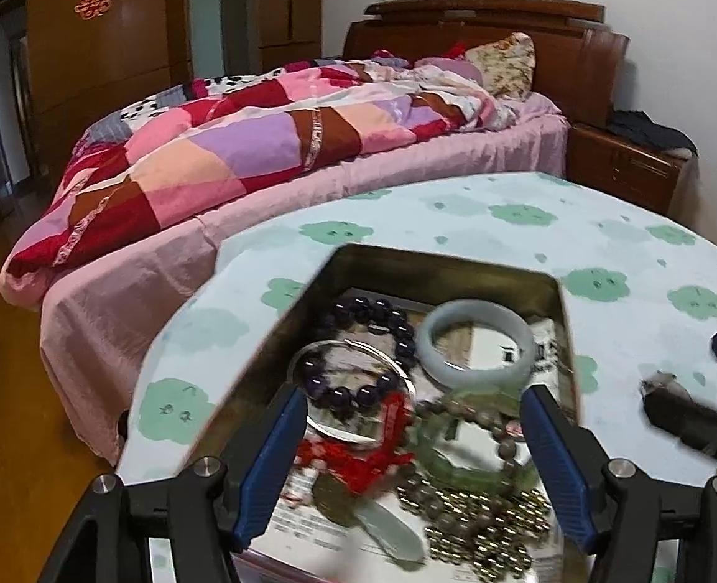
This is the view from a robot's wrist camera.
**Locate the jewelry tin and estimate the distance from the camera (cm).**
(564,333), 18cm

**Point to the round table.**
(625,246)

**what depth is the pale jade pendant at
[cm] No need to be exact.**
14cm

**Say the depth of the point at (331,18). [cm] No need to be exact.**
284cm

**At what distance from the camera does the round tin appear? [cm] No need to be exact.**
I can't answer that: there isn't a round tin in the photo.

